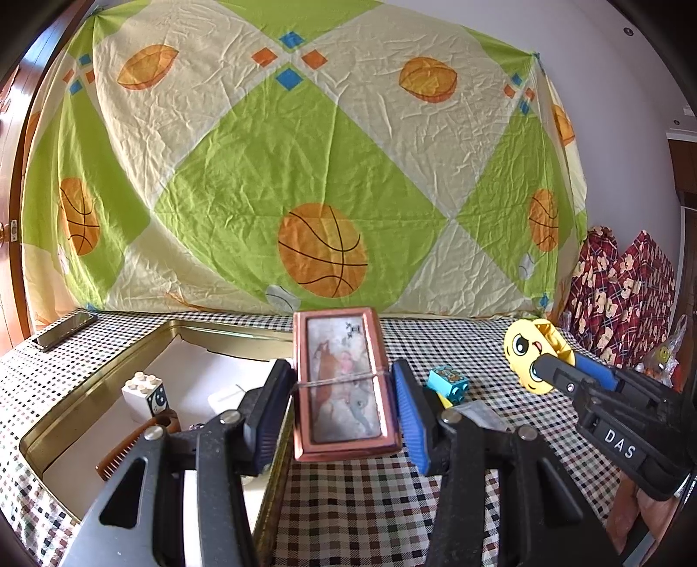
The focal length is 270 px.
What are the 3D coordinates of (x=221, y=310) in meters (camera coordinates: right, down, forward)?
(-0.226, 0.024, 0.470)

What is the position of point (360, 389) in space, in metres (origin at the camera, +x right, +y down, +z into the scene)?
(0.008, 0.038, 0.107)

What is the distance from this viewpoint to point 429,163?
427mm

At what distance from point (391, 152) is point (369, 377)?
0.422 m

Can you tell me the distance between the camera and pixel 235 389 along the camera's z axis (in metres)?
0.232

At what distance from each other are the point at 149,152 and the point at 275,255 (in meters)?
0.307

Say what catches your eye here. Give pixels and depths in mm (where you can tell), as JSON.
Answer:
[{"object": "phone", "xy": [65, 330]}, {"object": "basketball-print sheet", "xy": [323, 183], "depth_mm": 404}]

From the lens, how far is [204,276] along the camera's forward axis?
1.426 feet

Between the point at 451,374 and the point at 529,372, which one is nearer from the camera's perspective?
the point at 529,372

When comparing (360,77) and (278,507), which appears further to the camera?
(360,77)

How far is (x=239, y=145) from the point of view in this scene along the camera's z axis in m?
0.356

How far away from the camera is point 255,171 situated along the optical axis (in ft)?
1.236

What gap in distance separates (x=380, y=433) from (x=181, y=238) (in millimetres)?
451

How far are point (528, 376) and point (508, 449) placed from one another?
0.415 ft

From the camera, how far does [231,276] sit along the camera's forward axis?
0.441 metres

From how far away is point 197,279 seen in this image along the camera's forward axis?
17.12 inches

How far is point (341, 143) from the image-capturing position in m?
0.390

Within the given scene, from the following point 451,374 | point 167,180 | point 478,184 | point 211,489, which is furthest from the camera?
point 478,184
